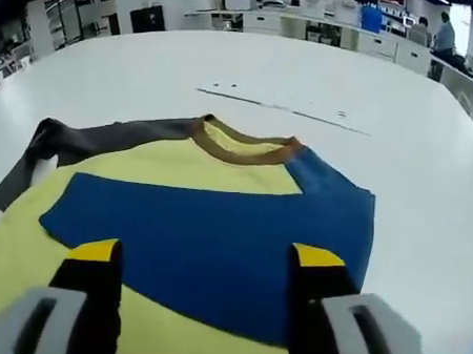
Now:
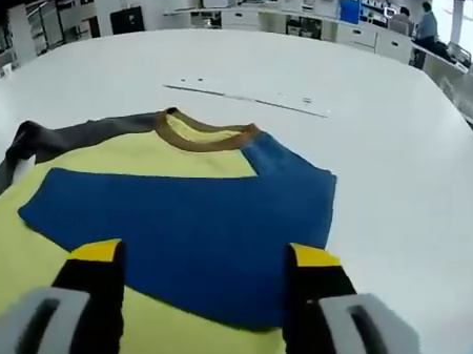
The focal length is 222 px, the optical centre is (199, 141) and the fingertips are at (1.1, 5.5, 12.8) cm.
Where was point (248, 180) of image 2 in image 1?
[292, 197]
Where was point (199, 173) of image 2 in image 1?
[240, 188]
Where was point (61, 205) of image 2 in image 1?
[85, 213]
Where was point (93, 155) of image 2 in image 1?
[121, 161]
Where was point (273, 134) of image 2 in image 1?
[314, 149]
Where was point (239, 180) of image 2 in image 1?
[283, 197]
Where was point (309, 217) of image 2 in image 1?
[350, 238]
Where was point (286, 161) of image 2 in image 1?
[330, 179]
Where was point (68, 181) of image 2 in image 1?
[95, 188]
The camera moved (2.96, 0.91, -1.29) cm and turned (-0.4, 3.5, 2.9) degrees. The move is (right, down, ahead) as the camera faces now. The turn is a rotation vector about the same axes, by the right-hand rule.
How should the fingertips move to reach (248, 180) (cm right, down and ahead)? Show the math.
In image 1: (292, 197)
Lens distortion: too large to triangulate
Depth by eye ~ 20.1 cm
Right of the camera ~ 4.6 cm
Down from the camera ~ 3.6 cm
Offset = (right, down, depth) - fingertips = (4.6, 3.6, 20.1) - (1.1, 5.5, 12.8) = (3.5, -1.9, 7.3) cm
Between the fingers? no
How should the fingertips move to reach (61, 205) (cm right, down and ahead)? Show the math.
In image 1: (85, 213)
Lens distortion: too large to triangulate
Depth by eye ~ 18.7 cm
Right of the camera ~ -14.0 cm
Down from the camera ~ 6.5 cm
Offset = (right, down, depth) - fingertips = (-14.0, 6.5, 18.7) - (1.1, 5.5, 12.8) = (-15.1, 1.0, 5.9) cm
Between the fingers? no
